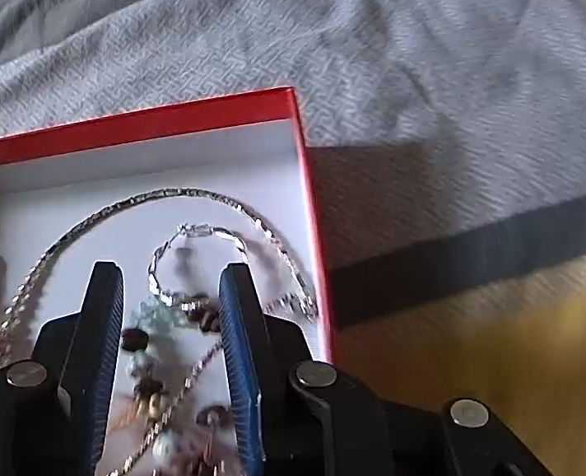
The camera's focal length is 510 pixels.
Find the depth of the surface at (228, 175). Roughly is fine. Approximately 8 in.
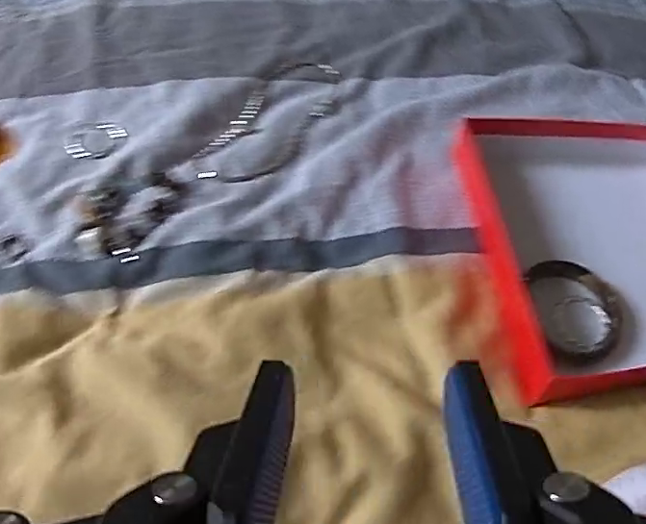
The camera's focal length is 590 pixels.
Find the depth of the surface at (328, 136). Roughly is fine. Approximately 17 in.
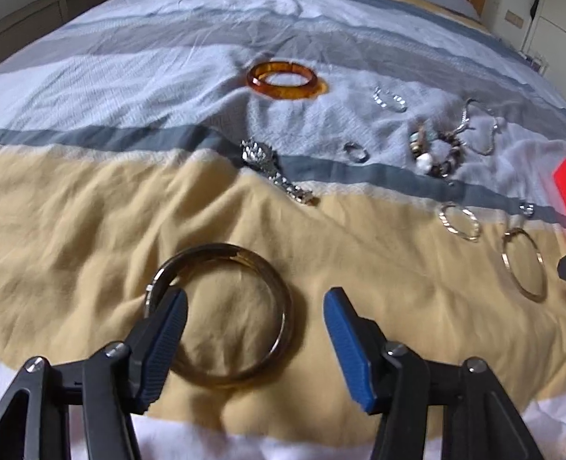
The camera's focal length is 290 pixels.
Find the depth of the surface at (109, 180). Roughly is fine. Approximately 7 in.
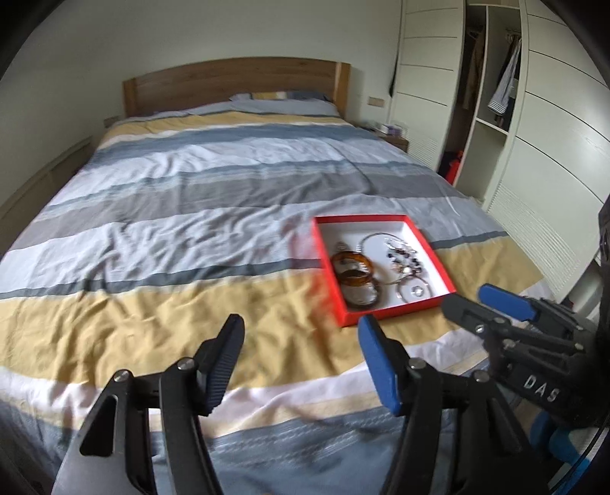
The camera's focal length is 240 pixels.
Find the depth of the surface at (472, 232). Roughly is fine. Approximately 19 in.
